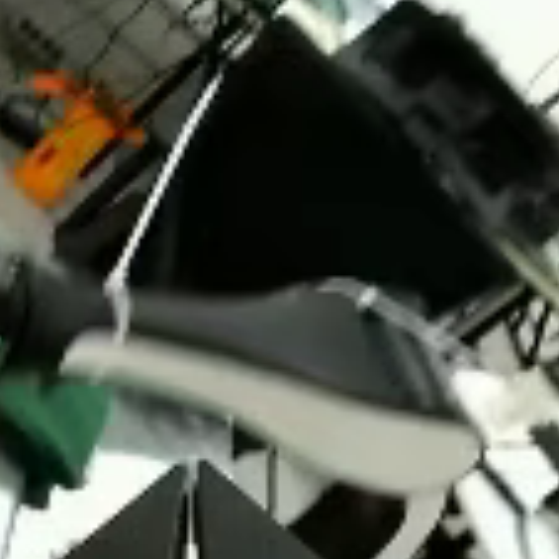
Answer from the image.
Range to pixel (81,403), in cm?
98.4 cm.
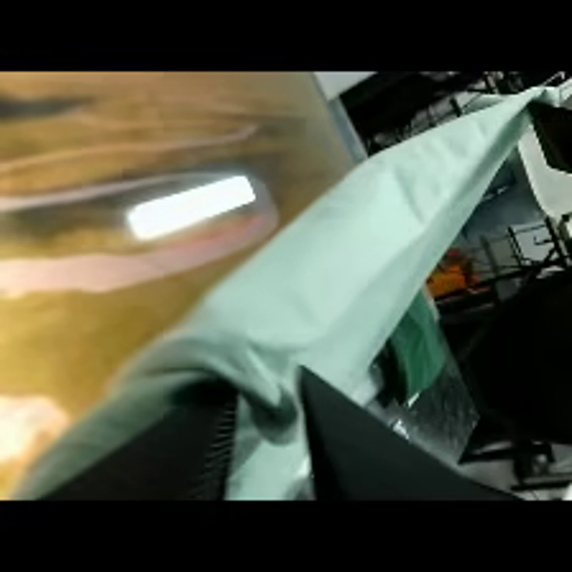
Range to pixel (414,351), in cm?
102.0 cm.
